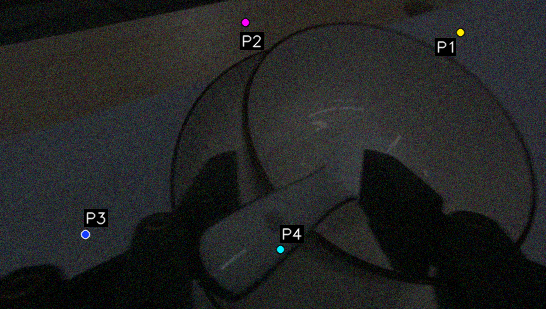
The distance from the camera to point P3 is fourteen centimetres.
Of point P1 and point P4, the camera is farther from point P1.
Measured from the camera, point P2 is twenty-six centimetres away.
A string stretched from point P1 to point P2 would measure twenty-one centimetres.
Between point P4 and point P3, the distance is eleven centimetres.
